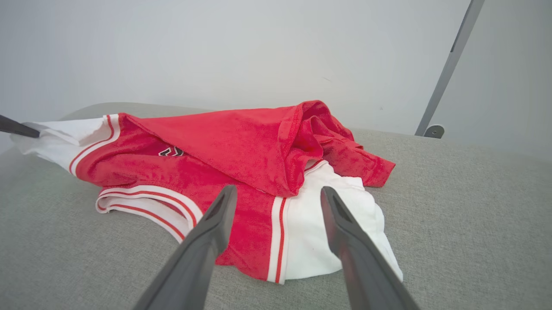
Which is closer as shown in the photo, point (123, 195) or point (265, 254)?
point (265, 254)

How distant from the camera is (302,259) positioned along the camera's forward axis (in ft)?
0.640

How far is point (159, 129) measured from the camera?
28.4 centimetres

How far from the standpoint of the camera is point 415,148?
12.97 inches

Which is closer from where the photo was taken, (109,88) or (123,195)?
(123,195)

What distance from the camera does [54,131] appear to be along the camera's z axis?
0.277 meters

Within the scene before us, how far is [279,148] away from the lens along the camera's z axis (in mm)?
227

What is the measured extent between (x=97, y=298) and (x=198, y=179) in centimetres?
15.0

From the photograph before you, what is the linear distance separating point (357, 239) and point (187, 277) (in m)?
0.058

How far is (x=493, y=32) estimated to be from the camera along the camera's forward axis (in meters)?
0.399

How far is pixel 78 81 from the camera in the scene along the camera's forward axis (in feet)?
2.643

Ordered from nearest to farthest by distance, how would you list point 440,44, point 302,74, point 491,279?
point 491,279
point 440,44
point 302,74

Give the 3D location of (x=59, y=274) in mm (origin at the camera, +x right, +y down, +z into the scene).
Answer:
(-233, 112, 214)

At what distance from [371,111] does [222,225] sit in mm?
572

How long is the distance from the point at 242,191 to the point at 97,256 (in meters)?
0.173

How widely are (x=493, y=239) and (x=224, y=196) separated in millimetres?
280

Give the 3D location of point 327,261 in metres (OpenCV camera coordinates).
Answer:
(0.047, 0.083, 0.193)

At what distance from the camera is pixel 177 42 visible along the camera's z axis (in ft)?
1.947

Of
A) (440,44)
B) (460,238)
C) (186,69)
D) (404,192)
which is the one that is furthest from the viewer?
(186,69)

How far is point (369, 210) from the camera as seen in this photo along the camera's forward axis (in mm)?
205

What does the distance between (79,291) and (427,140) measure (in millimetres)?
506

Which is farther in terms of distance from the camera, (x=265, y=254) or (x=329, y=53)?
(x=329, y=53)

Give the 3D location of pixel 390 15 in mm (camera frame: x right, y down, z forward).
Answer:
(233, -316, 417)
